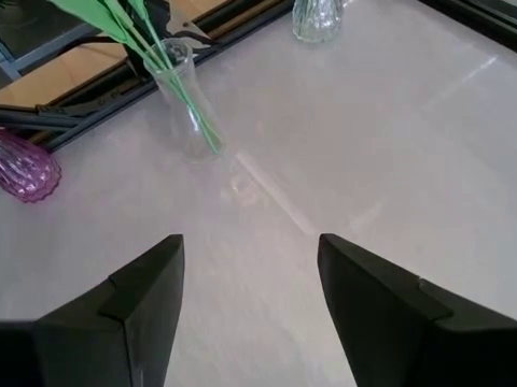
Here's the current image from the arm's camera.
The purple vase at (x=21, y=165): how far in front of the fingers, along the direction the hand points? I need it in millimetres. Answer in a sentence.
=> Ignoring sideways offset, the purple vase at (x=21, y=165) is ahead of the fingertips along the gripper's axis by 296 mm.
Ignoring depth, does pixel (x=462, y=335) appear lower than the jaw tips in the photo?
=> Yes.
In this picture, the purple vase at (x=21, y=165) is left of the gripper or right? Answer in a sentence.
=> The purple vase at (x=21, y=165) lies to the gripper's left.
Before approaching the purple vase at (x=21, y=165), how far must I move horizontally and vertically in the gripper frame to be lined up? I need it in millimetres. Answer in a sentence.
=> To center the purple vase at (x=21, y=165) on the tool axis, the gripper moves 243 mm to the left and 60 mm down.
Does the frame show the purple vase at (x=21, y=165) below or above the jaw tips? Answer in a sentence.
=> In the frame, the purple vase at (x=21, y=165) is above the jaw tips.
